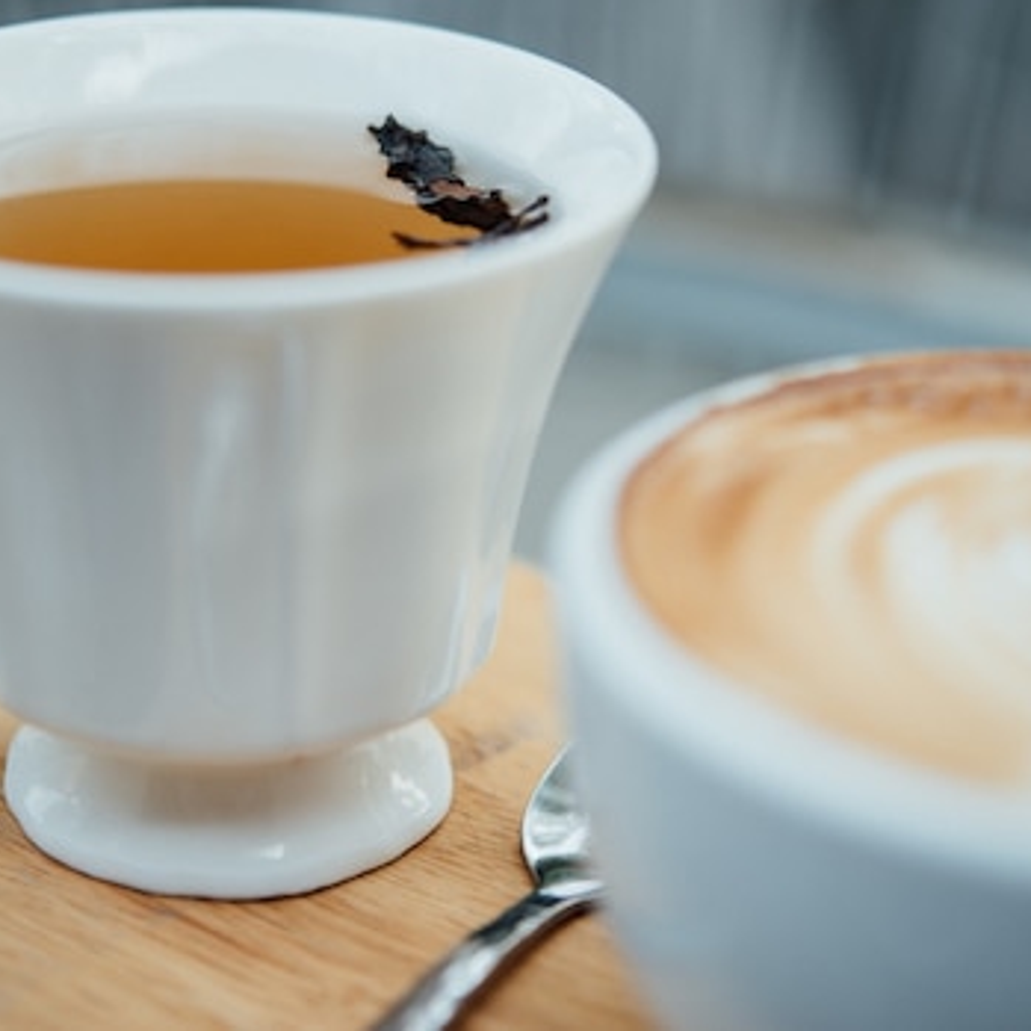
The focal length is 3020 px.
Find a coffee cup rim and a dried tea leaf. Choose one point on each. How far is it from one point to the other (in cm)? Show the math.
Coffee cup rim: at (208, 290), depth ≈ 28.8 cm
Dried tea leaf: at (450, 190), depth ≈ 35.2 cm
Offset across the image ≈ 2.7 cm
Depth offset = 35.2 − 28.8 = 6.4 cm
Straight-line distance = √(offset across the image² + depth offset²) = √(2.7² + 6.4²) = 6.9 cm
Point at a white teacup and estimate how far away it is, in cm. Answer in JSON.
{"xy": [172, 412], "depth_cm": 29.7}
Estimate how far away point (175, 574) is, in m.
0.310
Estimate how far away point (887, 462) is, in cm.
29.9
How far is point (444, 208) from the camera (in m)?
0.350
